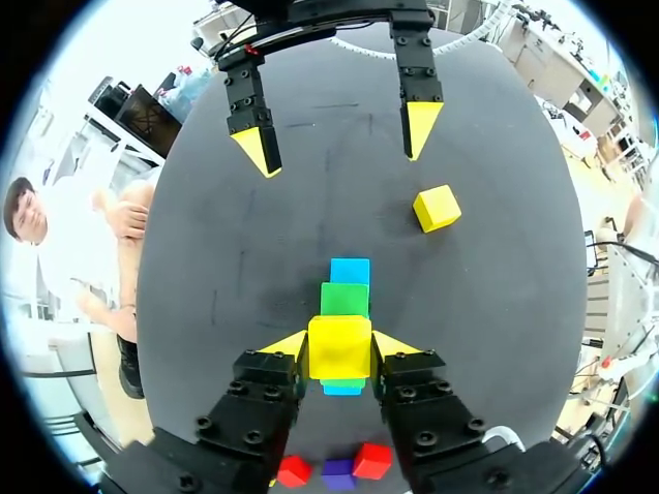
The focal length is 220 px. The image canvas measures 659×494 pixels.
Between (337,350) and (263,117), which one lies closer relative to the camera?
(337,350)

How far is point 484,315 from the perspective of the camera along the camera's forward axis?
0.538ft

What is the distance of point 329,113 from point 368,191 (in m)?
0.126

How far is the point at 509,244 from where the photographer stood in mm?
172

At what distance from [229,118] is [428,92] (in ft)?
0.396

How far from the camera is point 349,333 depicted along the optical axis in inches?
3.77

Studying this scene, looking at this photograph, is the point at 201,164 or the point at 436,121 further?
the point at 201,164

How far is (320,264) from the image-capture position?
202 mm

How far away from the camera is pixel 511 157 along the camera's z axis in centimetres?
18.9

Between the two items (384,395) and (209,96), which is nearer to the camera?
(384,395)

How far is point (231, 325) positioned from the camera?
0.670ft

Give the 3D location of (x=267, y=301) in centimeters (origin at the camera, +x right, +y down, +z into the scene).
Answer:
(-6.1, 5.3, 20.3)

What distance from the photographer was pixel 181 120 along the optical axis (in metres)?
1.247

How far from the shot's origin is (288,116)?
25.0cm

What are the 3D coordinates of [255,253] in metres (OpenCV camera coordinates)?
(-0.077, 0.007, 0.215)

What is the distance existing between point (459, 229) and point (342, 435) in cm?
24.2

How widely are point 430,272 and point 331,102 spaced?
0.241 meters

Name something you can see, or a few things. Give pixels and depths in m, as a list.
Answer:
- yellow cube [339,348]: 0.094 m
